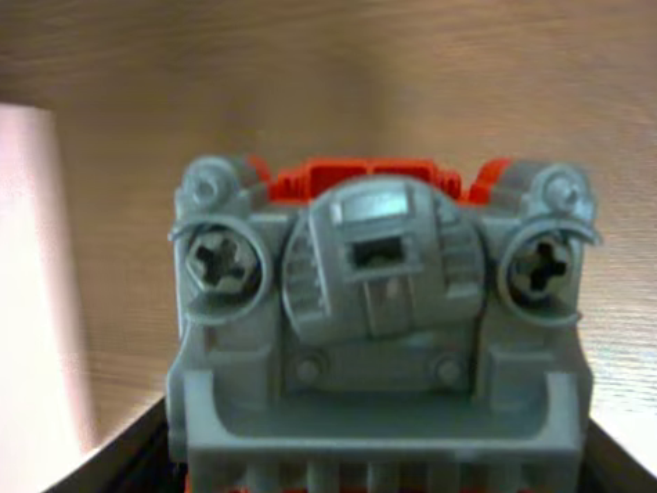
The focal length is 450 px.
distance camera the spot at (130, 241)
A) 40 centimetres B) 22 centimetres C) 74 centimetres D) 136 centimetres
B) 22 centimetres
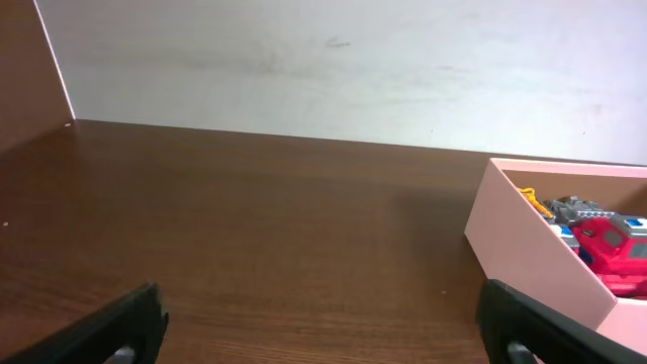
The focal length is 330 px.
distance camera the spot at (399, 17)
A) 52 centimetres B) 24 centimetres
A) 52 centimetres
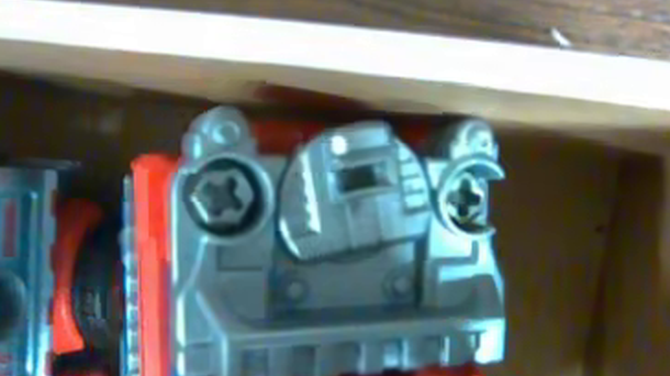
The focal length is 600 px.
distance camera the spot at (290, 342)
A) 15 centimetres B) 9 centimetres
B) 9 centimetres
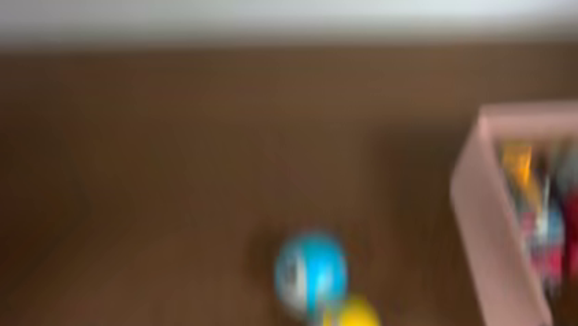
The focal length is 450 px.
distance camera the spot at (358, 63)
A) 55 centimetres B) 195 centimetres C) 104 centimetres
A) 55 centimetres
